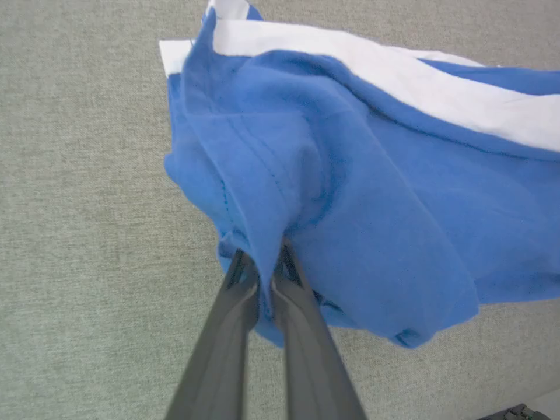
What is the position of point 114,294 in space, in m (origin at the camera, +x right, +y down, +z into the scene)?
(-0.076, 0.039, 0.129)

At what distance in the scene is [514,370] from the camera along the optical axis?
6.98 inches

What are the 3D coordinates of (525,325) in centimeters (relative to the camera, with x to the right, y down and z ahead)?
(15.4, 7.3, 17.8)

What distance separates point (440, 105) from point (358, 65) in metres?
0.05

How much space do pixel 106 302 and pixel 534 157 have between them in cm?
23.5

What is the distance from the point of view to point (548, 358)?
0.602 feet

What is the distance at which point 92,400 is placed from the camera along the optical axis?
0.13 meters

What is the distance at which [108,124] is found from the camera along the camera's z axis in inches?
5.37

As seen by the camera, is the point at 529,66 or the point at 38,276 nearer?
the point at 38,276

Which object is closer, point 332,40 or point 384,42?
point 332,40

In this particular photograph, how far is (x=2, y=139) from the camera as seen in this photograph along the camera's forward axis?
0.13 m

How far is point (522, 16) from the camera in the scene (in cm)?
21.1

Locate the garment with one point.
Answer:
(370, 203)

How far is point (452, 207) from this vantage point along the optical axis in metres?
0.14

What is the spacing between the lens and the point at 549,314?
18.3 centimetres

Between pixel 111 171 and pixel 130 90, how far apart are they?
0.143 feet

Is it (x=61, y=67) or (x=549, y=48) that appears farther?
(x=549, y=48)

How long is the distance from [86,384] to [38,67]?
156 mm
